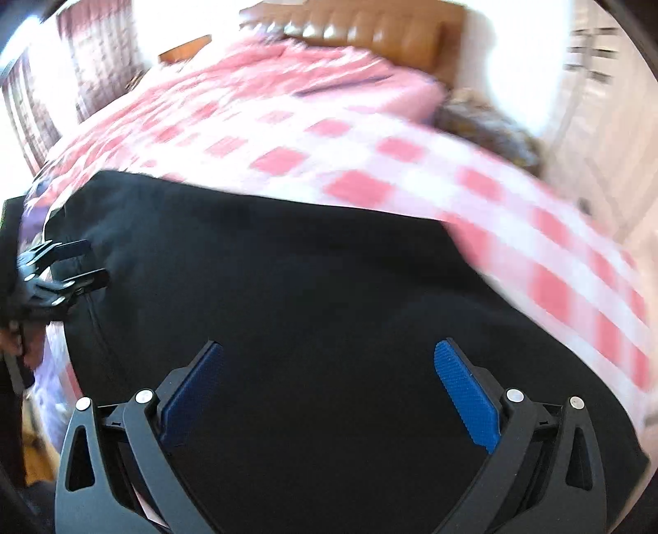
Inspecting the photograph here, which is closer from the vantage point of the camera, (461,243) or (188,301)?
(188,301)

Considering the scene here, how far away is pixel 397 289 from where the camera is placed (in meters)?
0.16

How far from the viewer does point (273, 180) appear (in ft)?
0.84

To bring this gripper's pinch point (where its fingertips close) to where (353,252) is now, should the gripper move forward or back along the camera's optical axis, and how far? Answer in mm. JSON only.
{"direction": "forward", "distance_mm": 48}

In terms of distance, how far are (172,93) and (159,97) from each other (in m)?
0.08

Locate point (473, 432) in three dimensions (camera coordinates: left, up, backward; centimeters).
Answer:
(-4.9, -5.5, -6.2)

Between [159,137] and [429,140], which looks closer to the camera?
[429,140]

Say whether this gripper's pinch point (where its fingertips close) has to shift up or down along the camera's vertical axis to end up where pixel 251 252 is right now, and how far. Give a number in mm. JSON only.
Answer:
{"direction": "up", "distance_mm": 50}

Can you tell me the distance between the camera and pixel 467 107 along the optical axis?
40.29 inches

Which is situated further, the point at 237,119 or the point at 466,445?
the point at 237,119

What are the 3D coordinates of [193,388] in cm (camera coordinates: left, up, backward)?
(5.0, -4.3, -7.5)

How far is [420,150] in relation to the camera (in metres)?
0.28

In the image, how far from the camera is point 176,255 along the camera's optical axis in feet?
0.63

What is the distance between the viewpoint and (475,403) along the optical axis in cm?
6.7

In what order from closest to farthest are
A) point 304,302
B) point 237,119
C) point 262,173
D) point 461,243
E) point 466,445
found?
1. point 466,445
2. point 304,302
3. point 461,243
4. point 262,173
5. point 237,119

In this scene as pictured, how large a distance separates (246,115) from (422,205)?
0.35m

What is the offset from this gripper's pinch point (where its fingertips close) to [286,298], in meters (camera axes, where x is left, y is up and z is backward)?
(0.030, 0.018, -0.035)

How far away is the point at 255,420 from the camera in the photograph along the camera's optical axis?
0.392ft

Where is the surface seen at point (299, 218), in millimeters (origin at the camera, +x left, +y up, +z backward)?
(24, 42, -198)

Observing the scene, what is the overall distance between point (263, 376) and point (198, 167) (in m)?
0.28

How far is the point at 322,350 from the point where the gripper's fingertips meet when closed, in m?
0.01

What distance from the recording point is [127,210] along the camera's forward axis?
0.24 m

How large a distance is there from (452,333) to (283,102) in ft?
1.54

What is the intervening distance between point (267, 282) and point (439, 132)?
33.2cm

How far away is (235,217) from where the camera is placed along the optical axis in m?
0.21

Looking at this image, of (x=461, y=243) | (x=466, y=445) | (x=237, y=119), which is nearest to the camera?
(x=466, y=445)

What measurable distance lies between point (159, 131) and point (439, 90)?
123.6 centimetres
